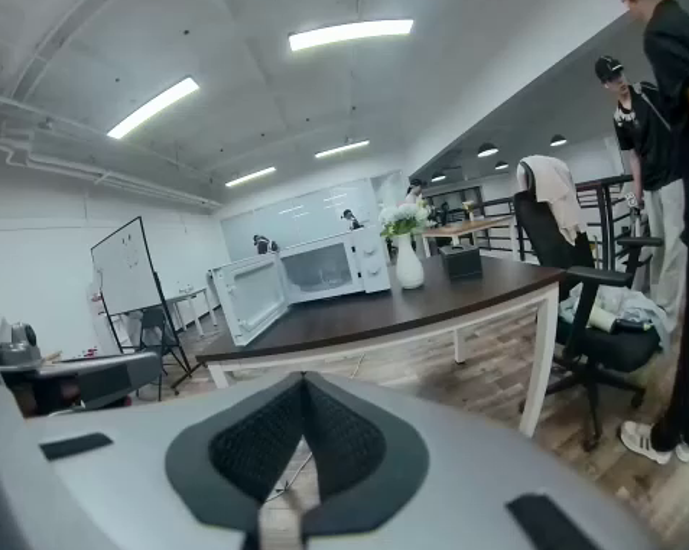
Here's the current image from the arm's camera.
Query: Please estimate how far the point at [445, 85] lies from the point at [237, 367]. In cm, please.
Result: 468
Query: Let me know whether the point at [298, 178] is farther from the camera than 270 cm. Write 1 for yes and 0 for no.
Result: 1
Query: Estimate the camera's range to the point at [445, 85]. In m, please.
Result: 2.91
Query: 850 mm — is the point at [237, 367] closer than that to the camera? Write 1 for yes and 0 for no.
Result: 1
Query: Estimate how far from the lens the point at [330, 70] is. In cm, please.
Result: 286
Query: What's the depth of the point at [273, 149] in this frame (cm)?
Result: 493
